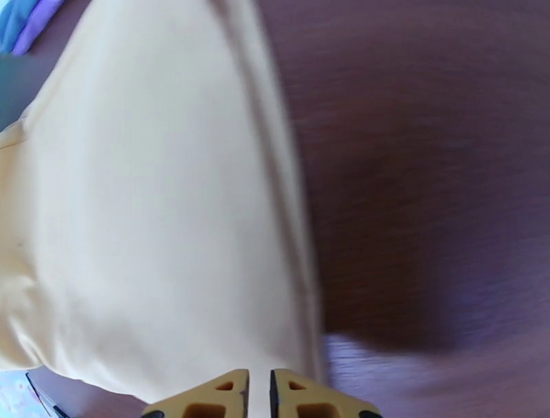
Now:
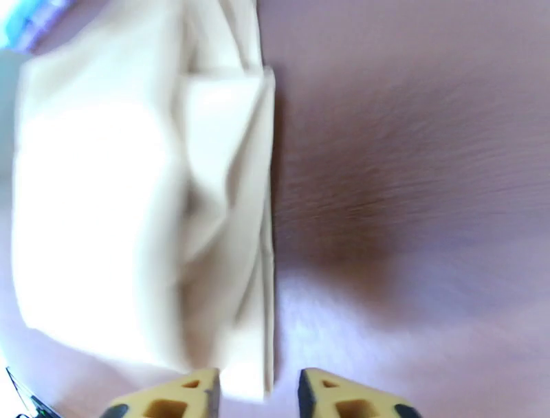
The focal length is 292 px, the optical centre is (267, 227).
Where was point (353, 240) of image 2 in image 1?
[441, 331]
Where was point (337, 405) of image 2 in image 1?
on the gripper
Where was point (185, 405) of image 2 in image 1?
on the gripper
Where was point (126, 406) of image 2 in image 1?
on the gripper
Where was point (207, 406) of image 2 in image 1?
on the gripper
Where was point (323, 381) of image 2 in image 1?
on the gripper
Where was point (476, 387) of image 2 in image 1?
out of view
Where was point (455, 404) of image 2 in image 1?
out of view
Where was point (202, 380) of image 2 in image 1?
on the gripper
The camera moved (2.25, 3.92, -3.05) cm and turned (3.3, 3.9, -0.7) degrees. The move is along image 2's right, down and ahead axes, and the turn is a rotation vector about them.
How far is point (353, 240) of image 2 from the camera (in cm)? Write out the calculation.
In image 1: (441, 331)
Lens distortion: too large to triangulate
Estimated depth ~ 12.1 cm
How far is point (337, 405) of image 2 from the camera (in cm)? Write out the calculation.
In image 1: it moves with the camera, so can't triangulate
Estimated depth ~ 6.5 cm
